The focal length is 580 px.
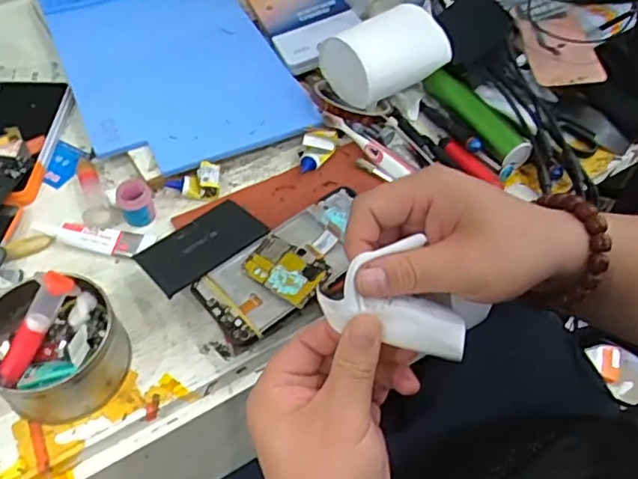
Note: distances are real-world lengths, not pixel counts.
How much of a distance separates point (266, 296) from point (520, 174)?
0.28m

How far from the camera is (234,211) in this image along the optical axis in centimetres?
51.6

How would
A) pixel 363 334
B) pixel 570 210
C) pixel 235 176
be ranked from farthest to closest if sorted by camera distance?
1. pixel 235 176
2. pixel 570 210
3. pixel 363 334

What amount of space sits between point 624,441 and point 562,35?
448 millimetres

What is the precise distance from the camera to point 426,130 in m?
0.61

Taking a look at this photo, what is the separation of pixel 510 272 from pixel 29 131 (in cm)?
51.2

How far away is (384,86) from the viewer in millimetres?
613

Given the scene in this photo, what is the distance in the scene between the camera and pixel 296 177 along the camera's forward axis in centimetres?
57.1

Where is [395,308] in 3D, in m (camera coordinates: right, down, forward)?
(0.043, 0.039, 0.330)

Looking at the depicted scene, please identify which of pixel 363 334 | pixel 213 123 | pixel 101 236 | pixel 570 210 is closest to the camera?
pixel 363 334

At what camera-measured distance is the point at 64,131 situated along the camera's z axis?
0.62 m

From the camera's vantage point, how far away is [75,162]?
591 mm

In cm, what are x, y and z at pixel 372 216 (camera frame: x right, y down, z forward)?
(3.0, -1.3, 33.0)

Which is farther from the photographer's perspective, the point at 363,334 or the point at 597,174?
the point at 597,174

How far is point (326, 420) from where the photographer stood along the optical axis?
310 millimetres

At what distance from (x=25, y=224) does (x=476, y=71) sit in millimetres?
471

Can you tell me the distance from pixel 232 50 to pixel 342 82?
0.16 meters

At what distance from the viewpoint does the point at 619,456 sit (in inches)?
13.24

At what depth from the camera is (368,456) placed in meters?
0.31

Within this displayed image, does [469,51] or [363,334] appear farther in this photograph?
[469,51]

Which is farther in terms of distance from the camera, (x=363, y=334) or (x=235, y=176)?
(x=235, y=176)

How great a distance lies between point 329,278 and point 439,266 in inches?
5.87

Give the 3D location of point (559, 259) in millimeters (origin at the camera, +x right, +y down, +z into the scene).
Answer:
(139, 11, 338)
